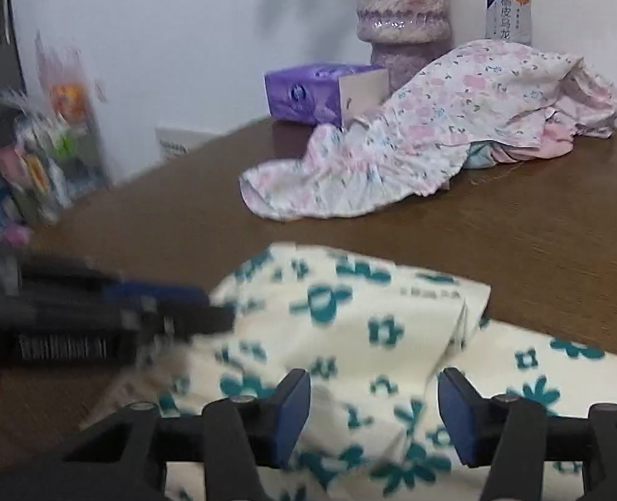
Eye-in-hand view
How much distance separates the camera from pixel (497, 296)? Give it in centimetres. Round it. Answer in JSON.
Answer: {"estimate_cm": 26}
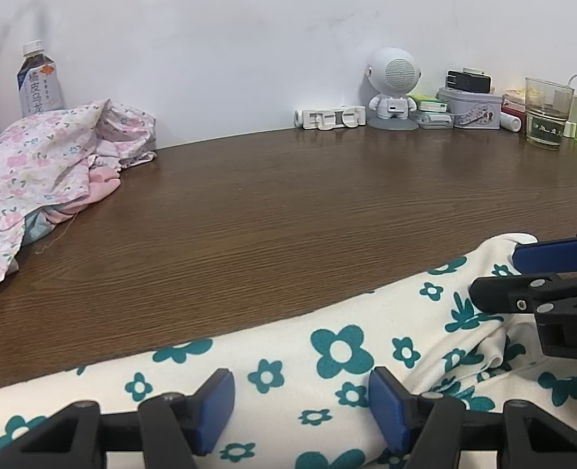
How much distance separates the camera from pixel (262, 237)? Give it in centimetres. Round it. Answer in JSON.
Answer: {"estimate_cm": 30}
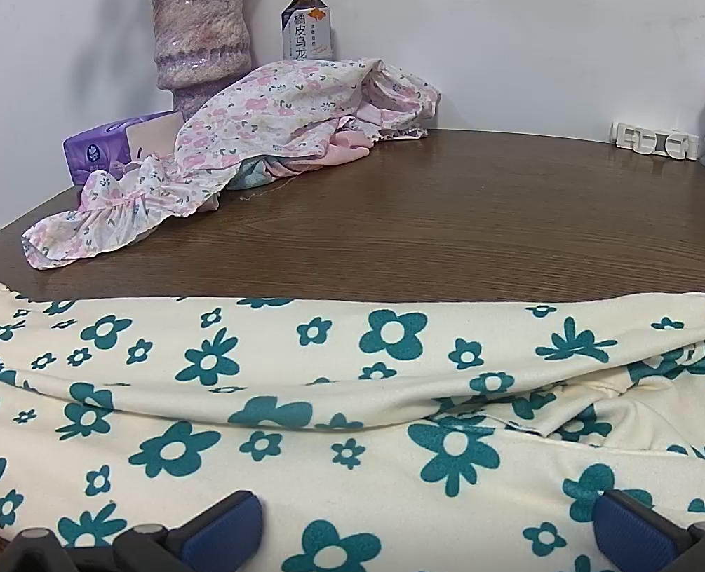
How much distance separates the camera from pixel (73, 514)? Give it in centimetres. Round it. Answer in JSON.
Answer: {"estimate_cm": 15}
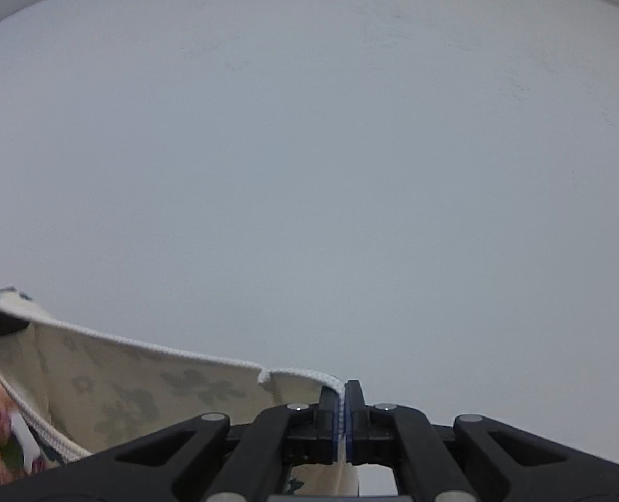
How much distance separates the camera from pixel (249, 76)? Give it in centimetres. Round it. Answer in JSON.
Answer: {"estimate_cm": 66}
